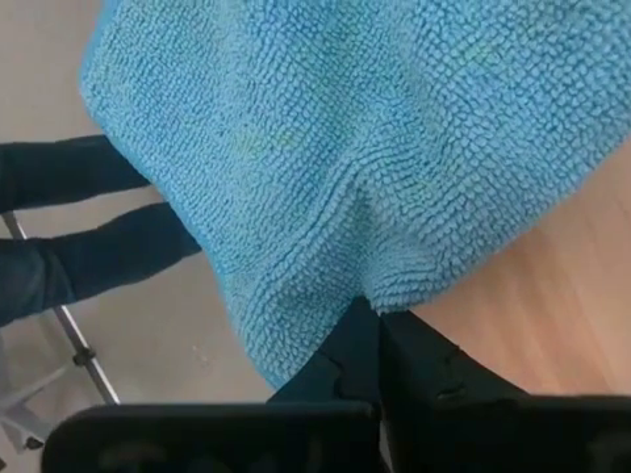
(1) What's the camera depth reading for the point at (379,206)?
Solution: 10.3 centimetres.
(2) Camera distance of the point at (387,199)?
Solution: 10.2 centimetres.
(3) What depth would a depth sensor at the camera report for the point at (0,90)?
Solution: 123.2 centimetres.
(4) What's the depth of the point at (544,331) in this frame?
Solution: 11.0 centimetres.
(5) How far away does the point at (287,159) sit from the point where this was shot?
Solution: 11.5 centimetres.
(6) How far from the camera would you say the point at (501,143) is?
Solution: 9.4 centimetres.
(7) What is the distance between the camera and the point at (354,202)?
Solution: 10.5 centimetres.
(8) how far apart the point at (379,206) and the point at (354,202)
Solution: 0.6 centimetres.
